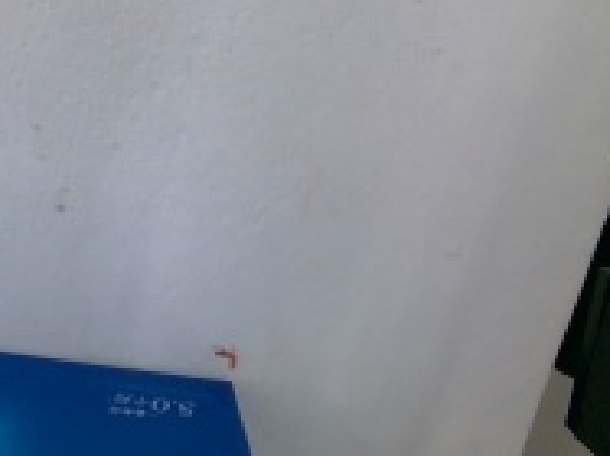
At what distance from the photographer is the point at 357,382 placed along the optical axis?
1.028ft

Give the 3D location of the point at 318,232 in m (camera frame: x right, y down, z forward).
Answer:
(0.004, 0.002, 0.291)

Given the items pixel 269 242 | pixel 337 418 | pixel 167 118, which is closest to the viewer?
pixel 167 118

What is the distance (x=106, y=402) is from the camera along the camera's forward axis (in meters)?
0.252

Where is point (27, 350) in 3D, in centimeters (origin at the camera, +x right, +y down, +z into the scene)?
(-11.3, 5.0, 27.4)

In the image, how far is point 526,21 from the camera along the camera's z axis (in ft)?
0.946

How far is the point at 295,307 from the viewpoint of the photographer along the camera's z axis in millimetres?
297

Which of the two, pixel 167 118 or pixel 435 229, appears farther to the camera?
pixel 435 229

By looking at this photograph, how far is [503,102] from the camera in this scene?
295 millimetres

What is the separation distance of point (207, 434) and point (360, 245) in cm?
9.9

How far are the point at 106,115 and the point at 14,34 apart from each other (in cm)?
4.3

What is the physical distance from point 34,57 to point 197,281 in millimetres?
106

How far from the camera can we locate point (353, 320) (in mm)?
305

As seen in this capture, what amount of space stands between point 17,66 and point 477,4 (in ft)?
0.558

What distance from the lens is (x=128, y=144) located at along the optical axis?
0.862ft

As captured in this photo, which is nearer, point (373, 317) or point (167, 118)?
point (167, 118)

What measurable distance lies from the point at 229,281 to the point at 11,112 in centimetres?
10.7

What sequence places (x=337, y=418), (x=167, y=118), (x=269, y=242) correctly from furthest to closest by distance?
(x=337, y=418) → (x=269, y=242) → (x=167, y=118)

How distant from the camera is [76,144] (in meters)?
0.258

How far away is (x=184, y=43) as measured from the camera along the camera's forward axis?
0.259 metres

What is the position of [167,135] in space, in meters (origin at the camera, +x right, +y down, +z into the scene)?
(-0.052, -0.035, 0.265)

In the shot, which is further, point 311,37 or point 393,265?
point 393,265

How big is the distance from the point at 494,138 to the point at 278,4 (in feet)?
0.329
